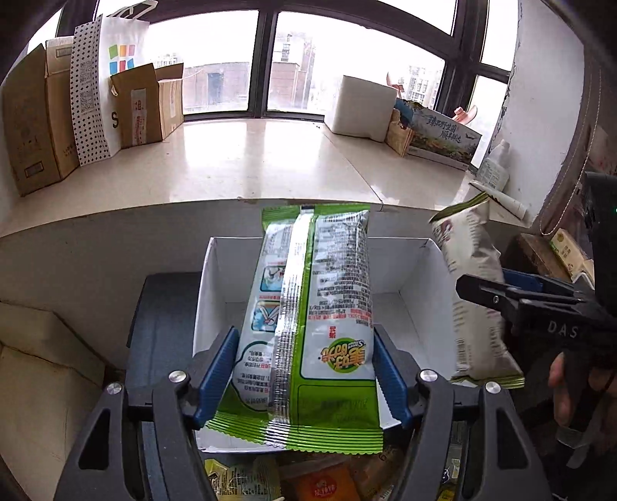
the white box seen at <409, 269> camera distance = 33 cm
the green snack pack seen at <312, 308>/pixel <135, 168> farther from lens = Pixel <135, 168>
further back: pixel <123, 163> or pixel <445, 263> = Pixel <123, 163>
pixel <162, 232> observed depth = 29 cm
